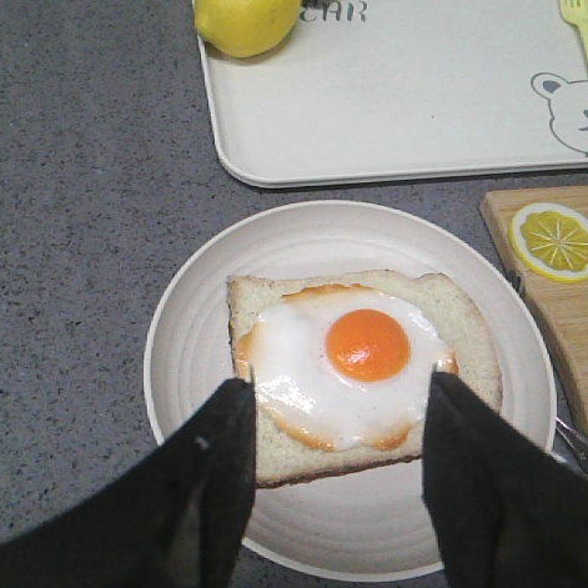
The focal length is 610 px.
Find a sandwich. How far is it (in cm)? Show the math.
Pixel: (357, 370)
Edge pixels: (347, 273), (385, 463)
Apparent size = √((385 − 347)² + (463 − 273)²) = 194 px
Physical size ≈ 10.2 cm
Depth = focal length × physical size / apparent size = 610 × 10.2 / 194 = 32.1 cm
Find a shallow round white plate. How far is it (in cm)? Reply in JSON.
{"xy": [187, 373], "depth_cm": 30.0}
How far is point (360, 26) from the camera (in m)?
0.50
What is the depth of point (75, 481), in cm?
27.0
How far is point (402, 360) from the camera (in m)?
0.30
